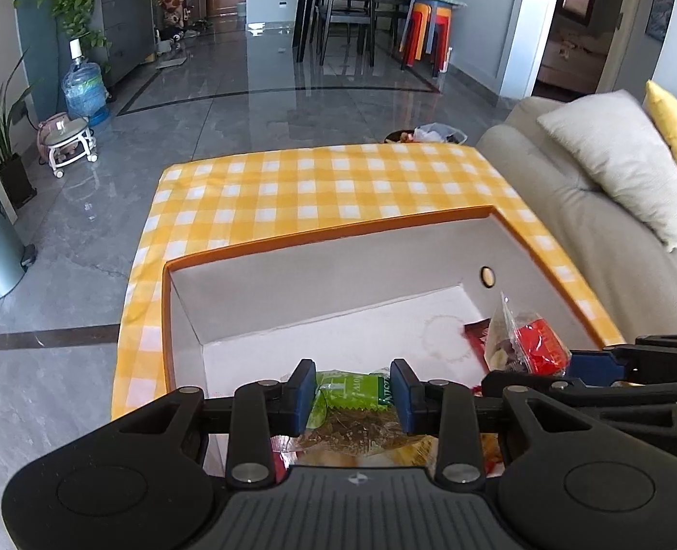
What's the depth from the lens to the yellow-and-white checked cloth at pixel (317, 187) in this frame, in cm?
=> 51.0 cm
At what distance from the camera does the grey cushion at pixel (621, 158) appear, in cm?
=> 52.3 cm
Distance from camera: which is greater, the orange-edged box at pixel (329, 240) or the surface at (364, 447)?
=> the orange-edged box at pixel (329, 240)
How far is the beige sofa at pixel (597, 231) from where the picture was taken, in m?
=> 0.545 m
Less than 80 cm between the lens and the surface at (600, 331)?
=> yep
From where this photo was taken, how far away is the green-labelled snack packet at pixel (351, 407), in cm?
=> 13.4 cm
